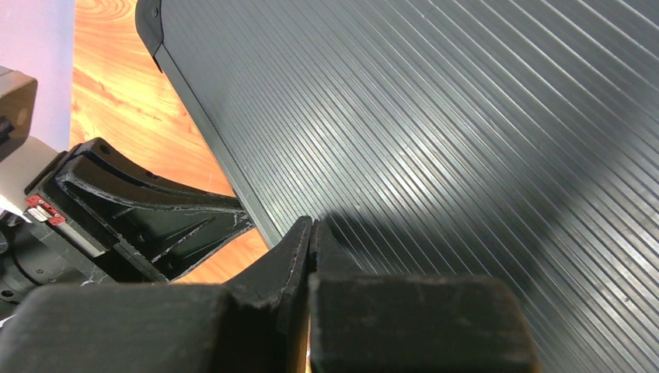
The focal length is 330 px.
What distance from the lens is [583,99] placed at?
0.309ft

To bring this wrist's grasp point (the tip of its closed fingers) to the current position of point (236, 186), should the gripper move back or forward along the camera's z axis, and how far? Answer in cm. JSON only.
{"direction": "forward", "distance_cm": 3.0}

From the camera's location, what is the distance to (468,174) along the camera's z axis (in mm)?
113

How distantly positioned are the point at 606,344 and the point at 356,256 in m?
0.083

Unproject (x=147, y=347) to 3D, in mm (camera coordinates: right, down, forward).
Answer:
(-16, 15, 30)

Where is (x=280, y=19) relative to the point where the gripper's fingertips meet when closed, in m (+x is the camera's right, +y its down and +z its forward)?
(-0.016, -0.095, 0.005)

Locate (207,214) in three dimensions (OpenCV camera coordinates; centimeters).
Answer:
(-8.1, 2.1, 22.6)

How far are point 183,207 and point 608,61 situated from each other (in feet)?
0.713

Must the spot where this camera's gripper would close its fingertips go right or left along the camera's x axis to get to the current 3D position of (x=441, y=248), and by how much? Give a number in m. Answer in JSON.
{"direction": "right", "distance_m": 0.048}

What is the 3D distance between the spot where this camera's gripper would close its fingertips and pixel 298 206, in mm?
13

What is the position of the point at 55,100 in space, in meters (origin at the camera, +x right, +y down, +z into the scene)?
(-0.458, -0.142, 0.558)

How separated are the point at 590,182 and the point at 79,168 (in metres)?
0.232

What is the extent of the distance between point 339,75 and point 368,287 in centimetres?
12.0

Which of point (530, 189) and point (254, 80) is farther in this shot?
point (254, 80)

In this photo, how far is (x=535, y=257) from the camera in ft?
0.341

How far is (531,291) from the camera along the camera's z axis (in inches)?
4.13

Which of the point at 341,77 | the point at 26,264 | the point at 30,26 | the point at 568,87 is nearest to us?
the point at 568,87

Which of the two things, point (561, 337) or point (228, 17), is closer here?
point (561, 337)

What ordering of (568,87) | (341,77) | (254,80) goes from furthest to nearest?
(254,80) > (341,77) > (568,87)

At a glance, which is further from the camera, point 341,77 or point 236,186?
point 236,186

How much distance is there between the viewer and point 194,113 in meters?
0.195

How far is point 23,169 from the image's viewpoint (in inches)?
7.15

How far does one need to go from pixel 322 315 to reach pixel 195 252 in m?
0.230

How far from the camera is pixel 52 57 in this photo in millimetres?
534

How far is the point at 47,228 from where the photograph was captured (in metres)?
0.177

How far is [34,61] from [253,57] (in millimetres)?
566

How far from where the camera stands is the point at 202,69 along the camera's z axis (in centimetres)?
18.9
